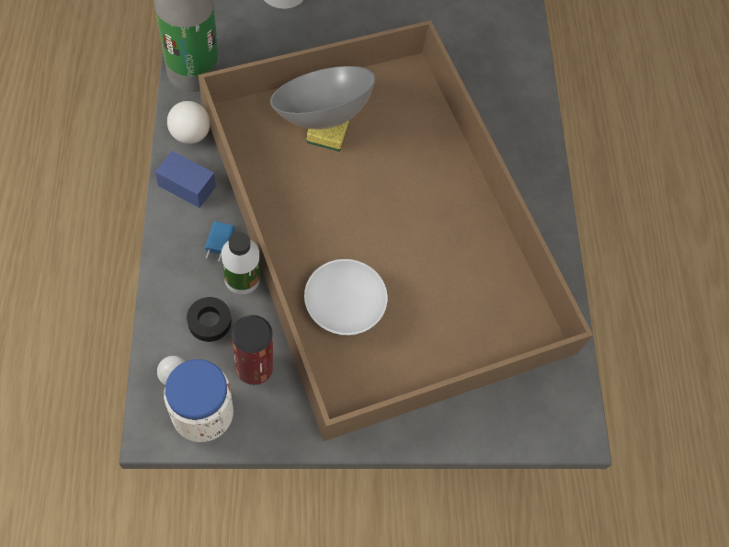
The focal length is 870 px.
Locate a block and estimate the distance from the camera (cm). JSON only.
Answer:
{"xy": [186, 179], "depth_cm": 132.2}

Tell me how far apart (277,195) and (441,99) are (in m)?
0.338

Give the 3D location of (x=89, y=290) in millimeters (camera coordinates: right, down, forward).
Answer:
(-647, 39, 2049)

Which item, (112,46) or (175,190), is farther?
(112,46)

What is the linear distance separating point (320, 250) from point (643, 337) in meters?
1.104

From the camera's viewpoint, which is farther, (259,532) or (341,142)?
(259,532)

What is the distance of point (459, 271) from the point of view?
133.6cm

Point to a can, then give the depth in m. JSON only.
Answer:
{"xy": [253, 349], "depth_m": 1.113}

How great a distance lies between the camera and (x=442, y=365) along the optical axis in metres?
1.266

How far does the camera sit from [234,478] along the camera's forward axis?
1885mm

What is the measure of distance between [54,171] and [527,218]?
1.354 meters

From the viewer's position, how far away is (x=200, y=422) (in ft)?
3.630

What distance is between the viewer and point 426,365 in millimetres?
1264

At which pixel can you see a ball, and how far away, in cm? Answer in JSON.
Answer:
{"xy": [188, 122], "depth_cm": 134.5}

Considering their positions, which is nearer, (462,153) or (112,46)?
(462,153)

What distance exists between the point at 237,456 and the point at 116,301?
0.967 meters

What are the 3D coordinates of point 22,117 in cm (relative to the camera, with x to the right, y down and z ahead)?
(-88.1, -40.3, 224.3)

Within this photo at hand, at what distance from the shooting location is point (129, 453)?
1.173 metres

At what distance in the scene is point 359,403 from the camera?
1230mm

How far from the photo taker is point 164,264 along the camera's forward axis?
4.270ft
